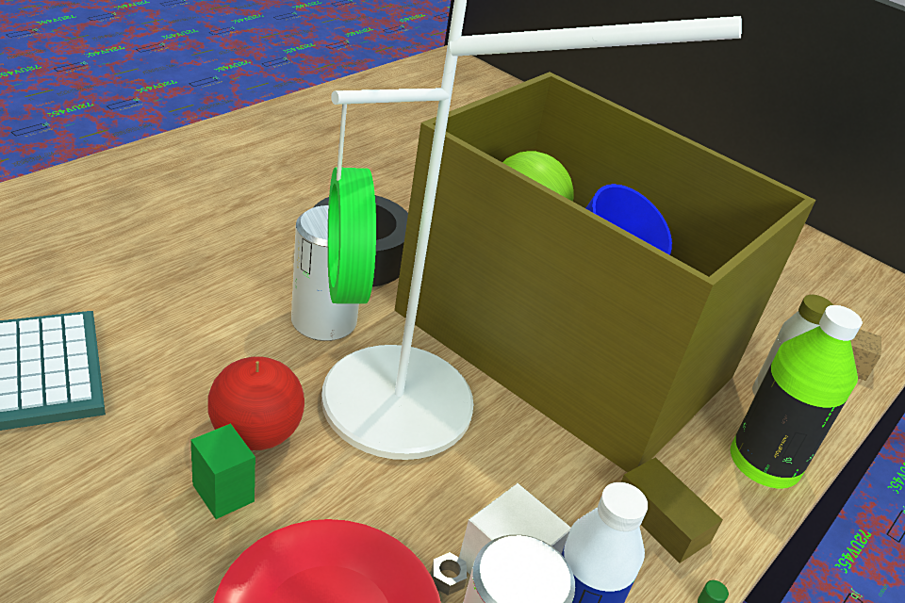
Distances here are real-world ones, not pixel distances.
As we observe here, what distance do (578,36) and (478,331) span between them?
14.05 inches

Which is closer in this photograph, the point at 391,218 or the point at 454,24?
the point at 454,24

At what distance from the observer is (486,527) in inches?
26.62

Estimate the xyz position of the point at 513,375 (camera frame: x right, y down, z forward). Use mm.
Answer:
(58, 71, 867)

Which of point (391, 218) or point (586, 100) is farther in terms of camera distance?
point (391, 218)

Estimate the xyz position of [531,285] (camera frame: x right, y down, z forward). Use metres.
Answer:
(0.070, -0.015, 0.803)

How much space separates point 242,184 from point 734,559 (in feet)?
2.272

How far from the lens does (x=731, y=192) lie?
85.4cm

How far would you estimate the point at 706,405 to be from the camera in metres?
0.905

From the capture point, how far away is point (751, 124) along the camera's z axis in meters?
1.217

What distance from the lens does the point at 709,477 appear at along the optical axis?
82.9 cm

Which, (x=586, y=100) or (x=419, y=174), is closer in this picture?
(x=419, y=174)

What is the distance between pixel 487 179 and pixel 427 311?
0.591 ft

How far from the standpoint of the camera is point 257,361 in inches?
29.06

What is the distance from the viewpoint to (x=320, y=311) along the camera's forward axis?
865 millimetres

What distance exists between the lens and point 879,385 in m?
0.971

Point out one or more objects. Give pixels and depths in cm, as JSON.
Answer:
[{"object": "bottle", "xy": [607, 545], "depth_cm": 59.1}]

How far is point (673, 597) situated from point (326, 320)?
15.71 inches
